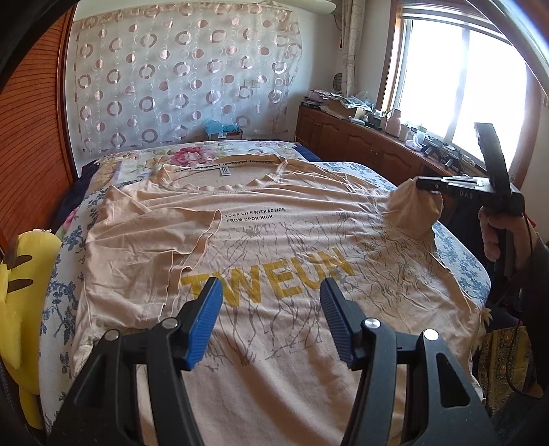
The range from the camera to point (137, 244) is 8.3 inches.
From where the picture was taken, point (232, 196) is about 12.2 inches away.
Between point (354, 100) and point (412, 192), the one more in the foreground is point (412, 192).
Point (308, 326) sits 6.6 inches from the camera.
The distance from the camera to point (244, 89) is 66.5 inches.
